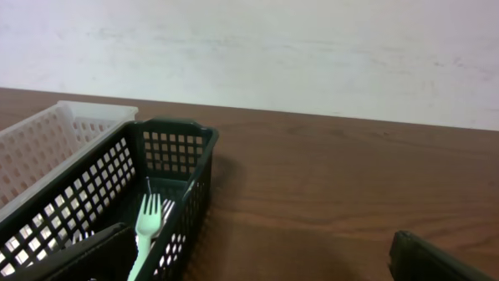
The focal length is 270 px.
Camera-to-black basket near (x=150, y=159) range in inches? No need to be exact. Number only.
15

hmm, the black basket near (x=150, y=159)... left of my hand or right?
left

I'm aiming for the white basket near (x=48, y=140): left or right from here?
left

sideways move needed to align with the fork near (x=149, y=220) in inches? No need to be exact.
left by 5

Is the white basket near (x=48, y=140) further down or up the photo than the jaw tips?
up

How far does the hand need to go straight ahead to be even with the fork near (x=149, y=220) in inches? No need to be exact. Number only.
7

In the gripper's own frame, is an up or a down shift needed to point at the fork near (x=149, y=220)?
down

